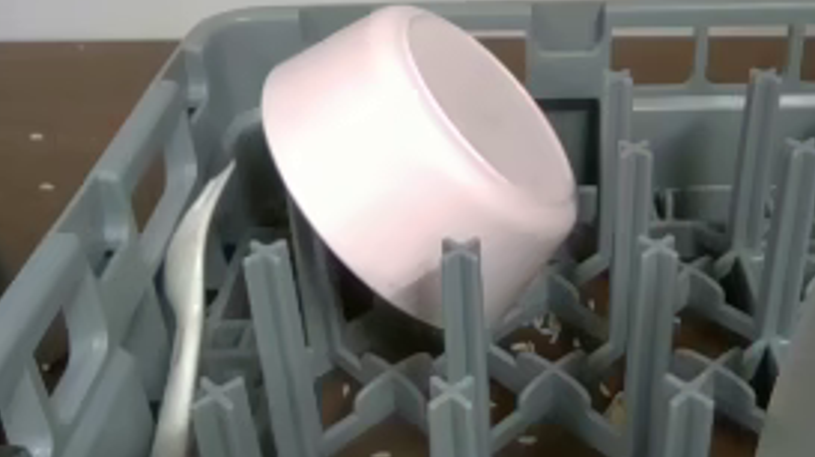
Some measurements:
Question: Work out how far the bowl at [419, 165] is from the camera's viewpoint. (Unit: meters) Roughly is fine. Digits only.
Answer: 0.29

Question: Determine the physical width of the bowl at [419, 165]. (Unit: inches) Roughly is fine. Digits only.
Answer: 4

